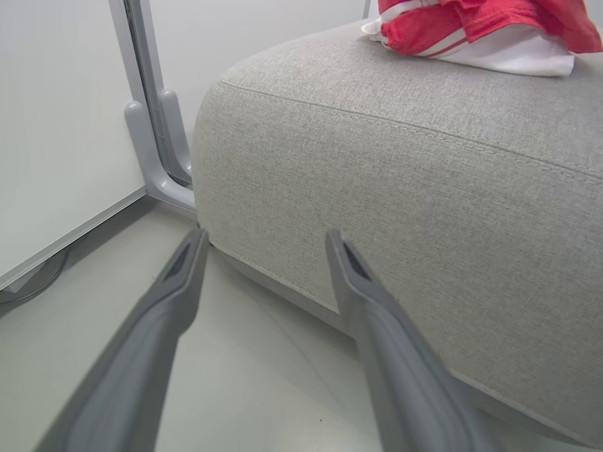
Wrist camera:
[request] From where this photo was taken, how far away is the spot at [379, 80]? A rough figure will do.
[reply] 276mm or so.
[request] Which one's nearer, the spot at [480, 139] or the spot at [369, 83]?
[reply] the spot at [480, 139]
[request] Depth estimate for the spot at [106, 231], please. A rough figure will do.
[reply] About 606mm.
